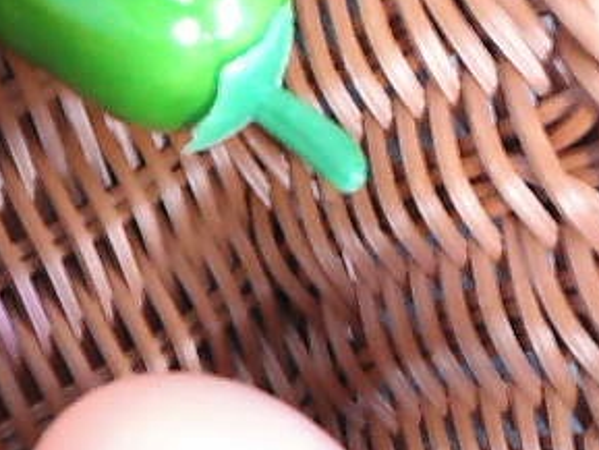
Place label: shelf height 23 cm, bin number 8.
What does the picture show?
A close-up of brown woven wicker with a shiny green object with a stem at the top left and a smooth, pale pinkish rounded object at the bottom.
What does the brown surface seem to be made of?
Woven wicker
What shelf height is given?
The shelf height given is 23 cm.
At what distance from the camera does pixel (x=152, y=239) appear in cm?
14.4
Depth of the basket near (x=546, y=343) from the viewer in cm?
12.5
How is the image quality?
Bright but somewhat soft and blurry
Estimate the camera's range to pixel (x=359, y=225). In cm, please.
13.9
